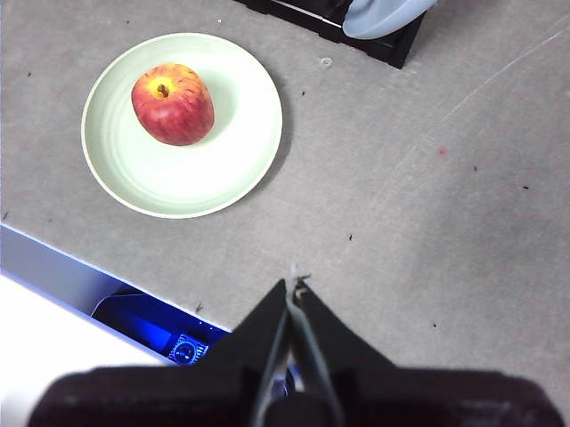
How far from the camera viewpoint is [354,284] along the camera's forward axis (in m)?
0.389

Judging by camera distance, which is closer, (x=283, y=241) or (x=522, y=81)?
(x=283, y=241)

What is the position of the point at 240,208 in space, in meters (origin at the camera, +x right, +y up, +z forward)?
(-0.052, 0.004, 0.406)

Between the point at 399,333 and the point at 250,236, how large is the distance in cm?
17.0

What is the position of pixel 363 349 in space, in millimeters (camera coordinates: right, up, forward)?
(16, -30, 87)

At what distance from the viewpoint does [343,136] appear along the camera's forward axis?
16.67 inches

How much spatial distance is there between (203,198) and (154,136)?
0.243 ft

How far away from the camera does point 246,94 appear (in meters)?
0.426

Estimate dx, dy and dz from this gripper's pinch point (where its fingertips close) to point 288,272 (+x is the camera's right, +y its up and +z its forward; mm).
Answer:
(-4, -33, 259)

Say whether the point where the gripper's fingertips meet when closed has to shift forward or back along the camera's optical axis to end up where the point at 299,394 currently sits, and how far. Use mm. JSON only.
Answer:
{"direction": "back", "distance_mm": 62}

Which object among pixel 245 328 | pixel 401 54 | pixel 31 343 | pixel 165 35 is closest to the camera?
pixel 245 328

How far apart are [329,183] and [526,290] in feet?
0.705

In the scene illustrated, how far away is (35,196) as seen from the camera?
16.05 inches

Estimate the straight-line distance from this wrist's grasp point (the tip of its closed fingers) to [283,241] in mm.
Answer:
265

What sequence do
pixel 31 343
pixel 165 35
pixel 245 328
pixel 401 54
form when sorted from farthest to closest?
1. pixel 165 35
2. pixel 401 54
3. pixel 31 343
4. pixel 245 328

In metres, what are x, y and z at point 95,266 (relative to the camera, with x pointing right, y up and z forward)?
(-0.191, -0.053, 0.392)

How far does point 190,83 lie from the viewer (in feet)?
1.186

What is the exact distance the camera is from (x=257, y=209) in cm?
40.6

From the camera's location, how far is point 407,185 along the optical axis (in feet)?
1.348

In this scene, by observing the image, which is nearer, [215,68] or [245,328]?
[245,328]

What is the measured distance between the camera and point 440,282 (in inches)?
15.32

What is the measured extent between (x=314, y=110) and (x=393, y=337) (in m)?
0.243

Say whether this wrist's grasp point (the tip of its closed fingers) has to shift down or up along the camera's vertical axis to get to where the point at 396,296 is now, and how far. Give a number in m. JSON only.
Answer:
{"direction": "down", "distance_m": 0.055}

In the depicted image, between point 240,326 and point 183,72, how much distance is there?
32.3cm

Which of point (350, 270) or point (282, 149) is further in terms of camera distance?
point (282, 149)

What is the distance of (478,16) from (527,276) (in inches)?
11.43

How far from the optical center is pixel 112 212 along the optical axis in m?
0.405
